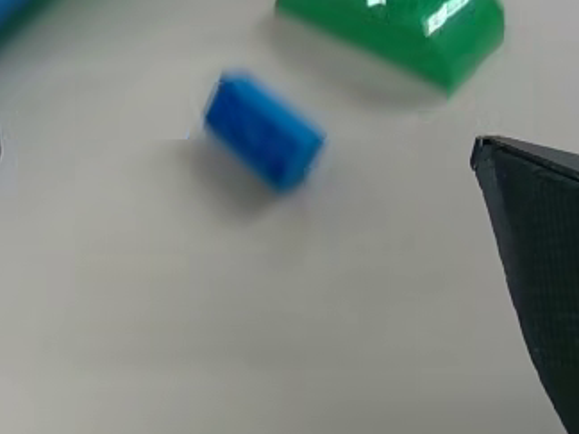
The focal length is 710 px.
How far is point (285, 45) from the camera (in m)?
0.21
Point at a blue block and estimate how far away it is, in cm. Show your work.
Position in the image: (263, 129)
Opposite edges: (213, 91), (310, 170)
Size in pixels = √((310 − 213)² + (170 − 91)²) = 125 px
Physical size ≈ 3.2 cm
Distance = focal length × physical size / size in pixels = 710 × 3.2 / 125 = 18.2 cm
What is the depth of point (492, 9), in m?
0.20
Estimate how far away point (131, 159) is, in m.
0.19
